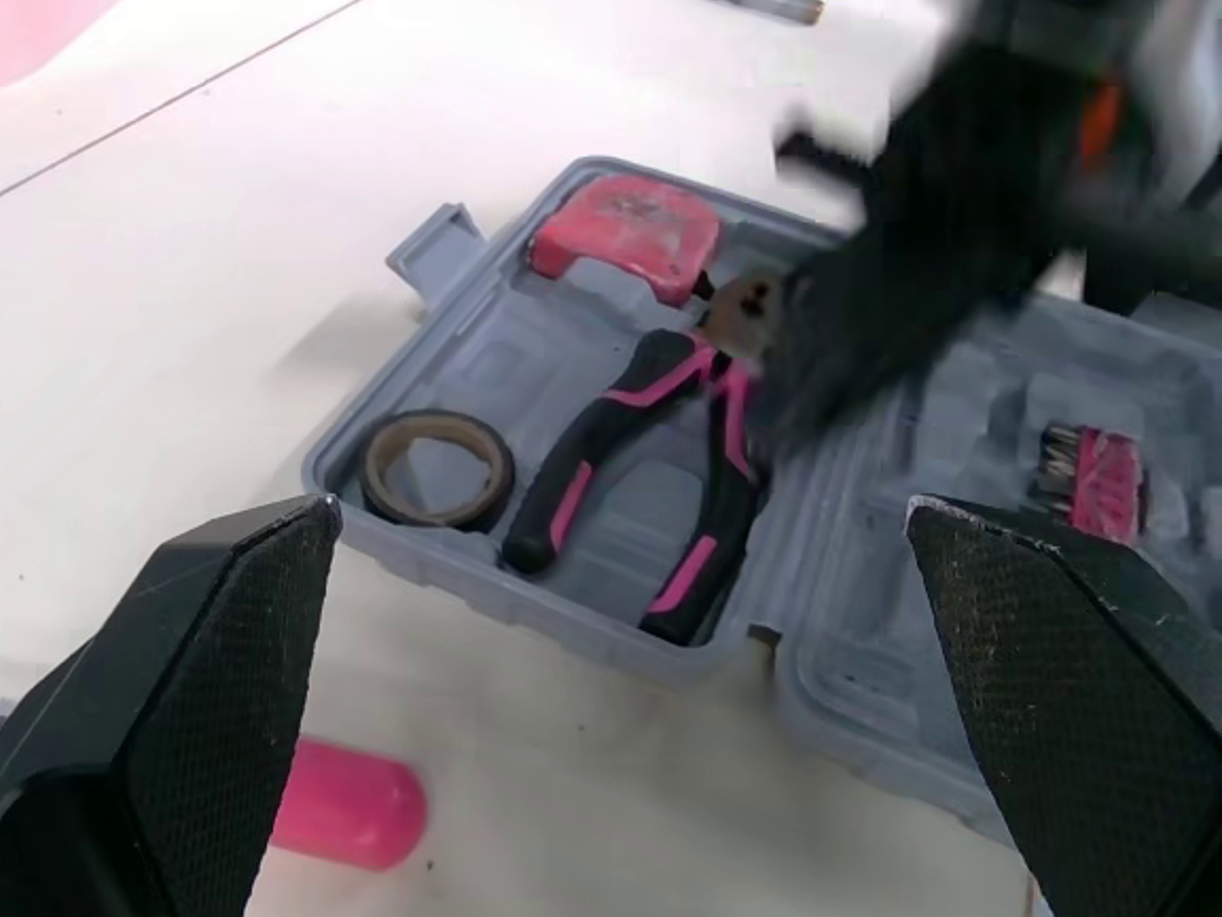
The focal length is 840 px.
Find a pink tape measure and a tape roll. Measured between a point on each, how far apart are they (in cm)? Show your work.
Pink tape measure: pixel (630, 229), depth ≈ 30.4 cm
Tape roll: pixel (441, 466), depth ≈ 23.6 cm
Gap in the image plane ≈ 10.4 cm
Depth gap = 30.4 - 23.6 = 6.8 cm
Distance = sqrt(gap in the image plane^2 + depth gap^2) = sqrt(10.4^2 + 6.8^2) = 12.4 cm
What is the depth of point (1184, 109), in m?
0.169
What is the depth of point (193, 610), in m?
0.067
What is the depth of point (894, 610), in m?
0.217
